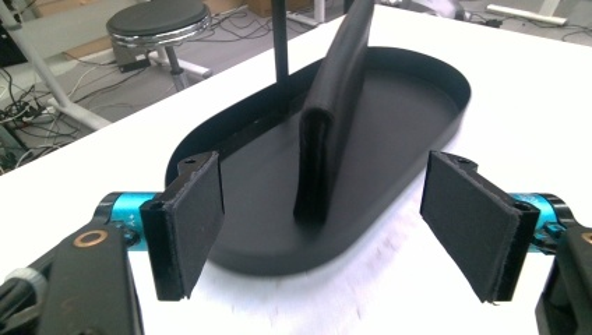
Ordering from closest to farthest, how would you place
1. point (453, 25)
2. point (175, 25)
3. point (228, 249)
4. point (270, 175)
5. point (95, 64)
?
1. point (228, 249)
2. point (270, 175)
3. point (453, 25)
4. point (175, 25)
5. point (95, 64)

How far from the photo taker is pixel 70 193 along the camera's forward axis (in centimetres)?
24.4

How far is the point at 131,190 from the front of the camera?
24.7 centimetres

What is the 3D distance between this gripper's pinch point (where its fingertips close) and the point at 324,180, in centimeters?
6.6

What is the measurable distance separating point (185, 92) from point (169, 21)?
0.64 meters

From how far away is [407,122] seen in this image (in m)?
0.29

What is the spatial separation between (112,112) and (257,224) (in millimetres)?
1567

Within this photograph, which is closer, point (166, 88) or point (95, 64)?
point (166, 88)

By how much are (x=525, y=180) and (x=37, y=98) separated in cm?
199.9

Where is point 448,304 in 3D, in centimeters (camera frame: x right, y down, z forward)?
(8.6, 7.7, 16.7)

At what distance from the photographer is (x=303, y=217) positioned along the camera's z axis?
0.21 m

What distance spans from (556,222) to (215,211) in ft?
0.31

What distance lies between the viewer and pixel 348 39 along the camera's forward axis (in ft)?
0.67

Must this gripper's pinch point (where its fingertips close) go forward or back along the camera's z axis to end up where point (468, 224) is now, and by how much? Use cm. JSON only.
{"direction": "back", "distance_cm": 3.0}

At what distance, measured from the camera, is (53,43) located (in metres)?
1.32

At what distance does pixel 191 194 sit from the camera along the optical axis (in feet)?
0.26

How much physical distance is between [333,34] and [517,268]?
1.545 feet

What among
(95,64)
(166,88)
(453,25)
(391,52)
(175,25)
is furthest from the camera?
(95,64)

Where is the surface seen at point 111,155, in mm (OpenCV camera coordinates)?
(-168, -10, 276)

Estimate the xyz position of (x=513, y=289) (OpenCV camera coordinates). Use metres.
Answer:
(0.052, 0.030, 0.072)

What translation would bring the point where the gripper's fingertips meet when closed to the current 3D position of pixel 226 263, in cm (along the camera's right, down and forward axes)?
(-5.1, 5.1, 6.6)

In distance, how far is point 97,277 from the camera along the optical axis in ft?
0.18

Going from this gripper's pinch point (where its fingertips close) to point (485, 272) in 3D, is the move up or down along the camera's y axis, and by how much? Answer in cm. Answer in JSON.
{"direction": "down", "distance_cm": 2.0}

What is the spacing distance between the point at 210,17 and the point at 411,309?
1.03 metres

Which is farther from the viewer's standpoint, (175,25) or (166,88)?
(166,88)

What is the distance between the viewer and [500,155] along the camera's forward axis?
24.9 cm

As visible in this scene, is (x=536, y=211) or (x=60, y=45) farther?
(x=60, y=45)
